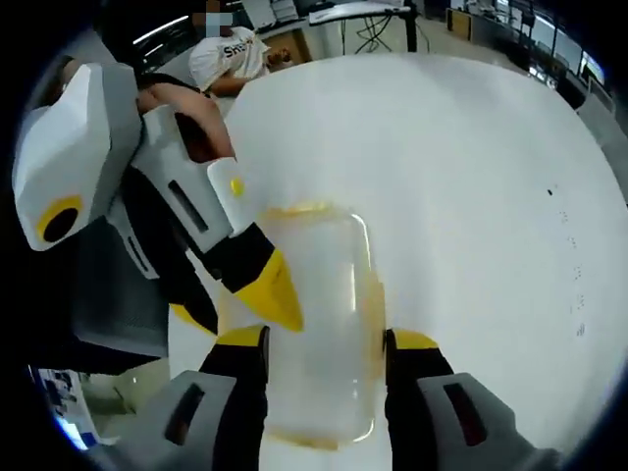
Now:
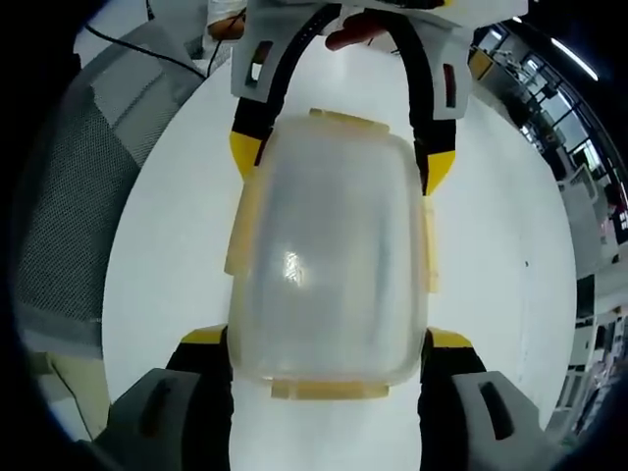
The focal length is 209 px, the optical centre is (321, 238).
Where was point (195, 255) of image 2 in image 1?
hidden
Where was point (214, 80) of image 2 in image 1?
hidden
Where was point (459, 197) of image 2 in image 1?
[443, 151]
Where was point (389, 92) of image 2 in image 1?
[358, 90]
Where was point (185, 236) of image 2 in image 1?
hidden
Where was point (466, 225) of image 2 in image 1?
[456, 172]
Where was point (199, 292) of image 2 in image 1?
hidden
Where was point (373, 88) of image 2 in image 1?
[343, 93]
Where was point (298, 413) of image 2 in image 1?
[316, 375]
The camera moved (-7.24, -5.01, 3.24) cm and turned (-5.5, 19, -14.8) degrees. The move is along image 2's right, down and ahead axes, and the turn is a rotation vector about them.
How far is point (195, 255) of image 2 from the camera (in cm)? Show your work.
Match in image 1: hidden, so can't triangulate
Estimated depth ≈ 16.1 cm
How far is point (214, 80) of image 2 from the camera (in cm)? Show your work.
Match in image 1: hidden, so can't triangulate
Estimated depth ≈ 23.1 cm
